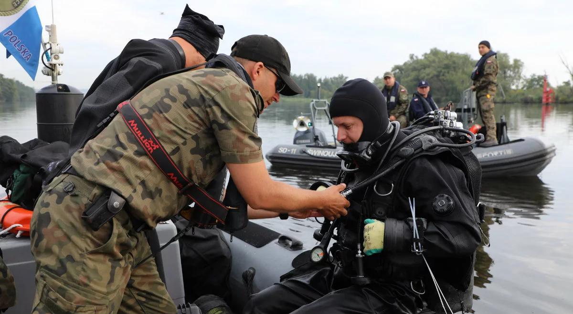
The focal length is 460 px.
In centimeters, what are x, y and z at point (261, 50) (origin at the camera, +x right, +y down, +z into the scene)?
(-11, -49, 212)

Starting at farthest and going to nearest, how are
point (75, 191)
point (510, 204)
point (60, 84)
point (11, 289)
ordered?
point (510, 204) → point (60, 84) → point (11, 289) → point (75, 191)

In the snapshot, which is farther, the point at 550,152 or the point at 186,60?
the point at 550,152

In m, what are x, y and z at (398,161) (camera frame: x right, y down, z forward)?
(0.55, 0.02, 2.26)

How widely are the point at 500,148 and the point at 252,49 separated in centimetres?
813

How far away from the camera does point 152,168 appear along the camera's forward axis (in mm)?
1795

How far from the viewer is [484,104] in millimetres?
9344

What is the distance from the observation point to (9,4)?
4613 millimetres

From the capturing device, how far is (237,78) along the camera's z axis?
6.09 feet

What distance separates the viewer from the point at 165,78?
189 cm

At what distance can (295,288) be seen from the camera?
8.48ft

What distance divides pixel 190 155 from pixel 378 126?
1.10 metres

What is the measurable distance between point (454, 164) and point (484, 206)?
0.33m

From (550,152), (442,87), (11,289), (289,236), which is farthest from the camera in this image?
(442,87)

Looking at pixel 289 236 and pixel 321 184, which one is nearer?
pixel 321 184

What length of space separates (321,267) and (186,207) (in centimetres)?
98

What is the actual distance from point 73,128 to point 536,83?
76.0 m

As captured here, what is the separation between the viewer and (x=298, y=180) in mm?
9328

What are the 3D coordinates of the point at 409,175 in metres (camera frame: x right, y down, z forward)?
(0.60, 0.09, 2.24)

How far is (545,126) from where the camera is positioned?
69.8 feet

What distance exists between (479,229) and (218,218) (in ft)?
4.14

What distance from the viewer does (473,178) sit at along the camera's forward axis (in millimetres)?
2363

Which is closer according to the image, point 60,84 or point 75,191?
point 75,191
